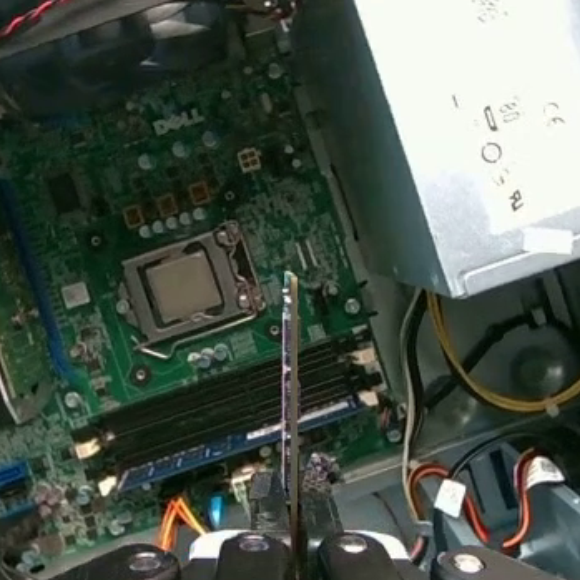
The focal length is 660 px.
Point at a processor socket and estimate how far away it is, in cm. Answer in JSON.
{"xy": [190, 286], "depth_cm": 34.5}
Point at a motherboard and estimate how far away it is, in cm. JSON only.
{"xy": [82, 265], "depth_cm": 35.0}
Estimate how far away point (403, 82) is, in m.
0.209
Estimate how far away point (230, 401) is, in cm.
34.6
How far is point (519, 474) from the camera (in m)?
0.300
